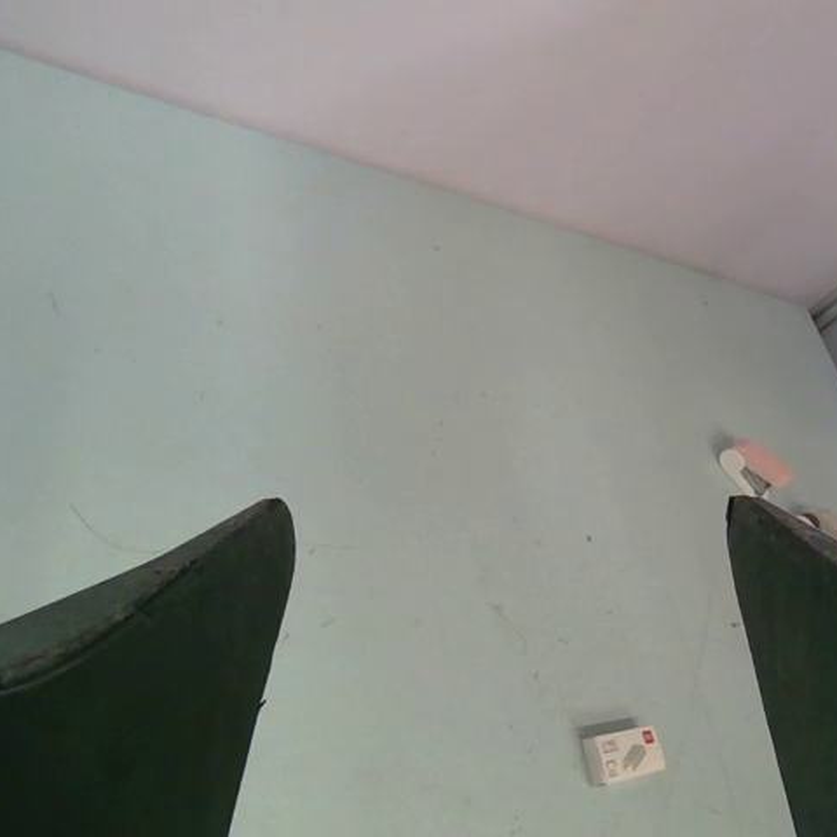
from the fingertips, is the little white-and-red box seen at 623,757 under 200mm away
nope

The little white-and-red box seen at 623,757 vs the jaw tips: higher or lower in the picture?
lower

